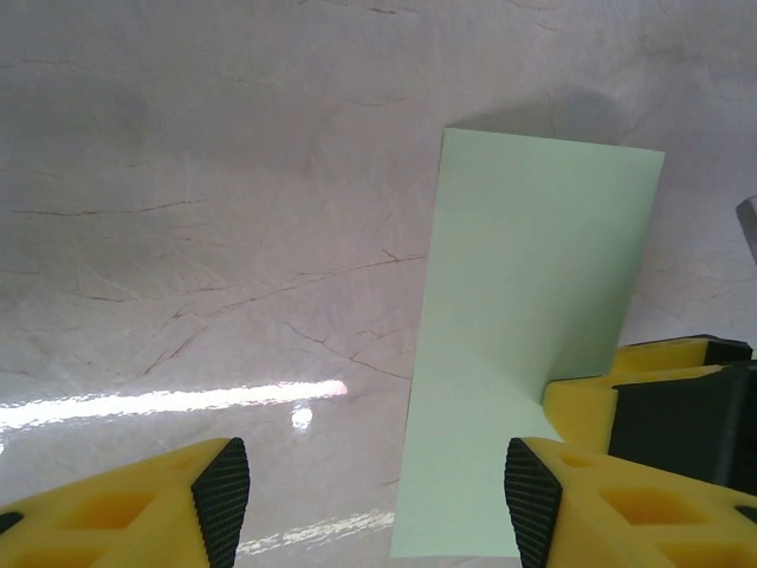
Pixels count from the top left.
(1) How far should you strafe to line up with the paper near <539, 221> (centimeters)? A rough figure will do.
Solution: 7 cm to the right, more or less.
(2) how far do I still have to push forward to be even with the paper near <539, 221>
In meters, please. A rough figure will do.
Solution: Looks like 0.12 m.
